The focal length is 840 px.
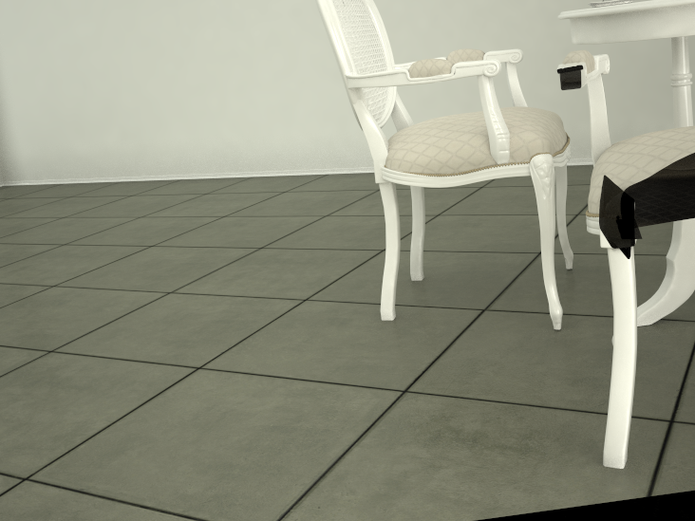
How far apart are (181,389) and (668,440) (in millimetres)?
1162

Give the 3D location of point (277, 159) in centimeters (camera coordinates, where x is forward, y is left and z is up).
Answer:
(554, 47, 67)

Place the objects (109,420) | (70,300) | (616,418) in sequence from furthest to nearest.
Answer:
1. (70,300)
2. (109,420)
3. (616,418)

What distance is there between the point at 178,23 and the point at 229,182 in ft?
3.85

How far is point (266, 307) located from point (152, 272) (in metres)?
0.82

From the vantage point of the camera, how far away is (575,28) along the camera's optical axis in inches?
81.7

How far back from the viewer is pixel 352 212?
411 cm

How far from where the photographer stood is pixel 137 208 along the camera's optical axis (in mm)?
4969

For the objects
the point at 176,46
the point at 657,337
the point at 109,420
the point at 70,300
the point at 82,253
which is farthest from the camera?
the point at 176,46

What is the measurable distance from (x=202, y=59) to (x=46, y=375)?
11.9 ft

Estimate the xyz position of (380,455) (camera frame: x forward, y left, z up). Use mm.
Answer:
(1734, -65, -394)

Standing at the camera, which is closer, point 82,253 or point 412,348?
point 412,348

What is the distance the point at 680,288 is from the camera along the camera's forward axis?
2.23 meters

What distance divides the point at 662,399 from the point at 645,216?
0.48 meters

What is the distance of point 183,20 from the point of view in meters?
5.58

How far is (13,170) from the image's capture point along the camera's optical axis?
6.77 meters

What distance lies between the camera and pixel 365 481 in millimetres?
1643

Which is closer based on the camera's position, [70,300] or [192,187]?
[70,300]

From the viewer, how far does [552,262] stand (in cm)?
227

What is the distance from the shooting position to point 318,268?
3182mm

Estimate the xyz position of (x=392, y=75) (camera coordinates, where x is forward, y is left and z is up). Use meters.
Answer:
(2.24, -0.12, 0.50)

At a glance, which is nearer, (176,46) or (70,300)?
(70,300)

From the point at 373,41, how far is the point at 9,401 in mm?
1525
